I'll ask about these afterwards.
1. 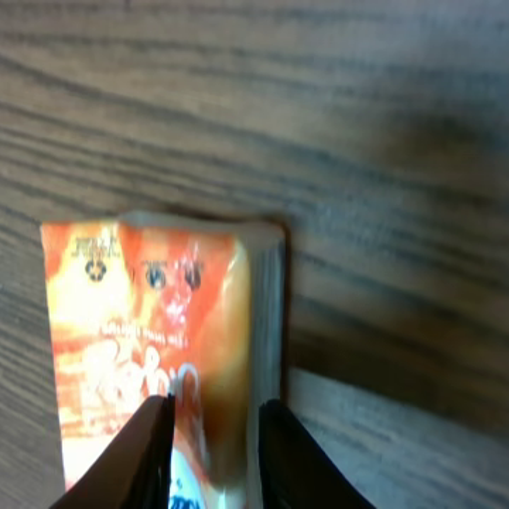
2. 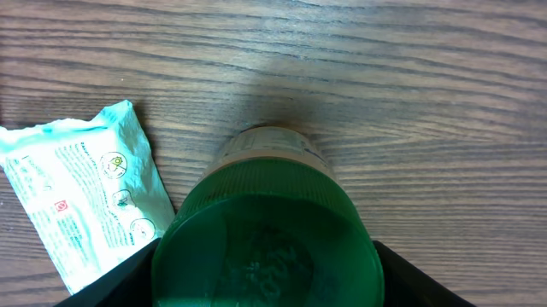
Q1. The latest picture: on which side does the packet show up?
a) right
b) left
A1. b

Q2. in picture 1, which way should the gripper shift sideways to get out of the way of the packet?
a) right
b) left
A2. a

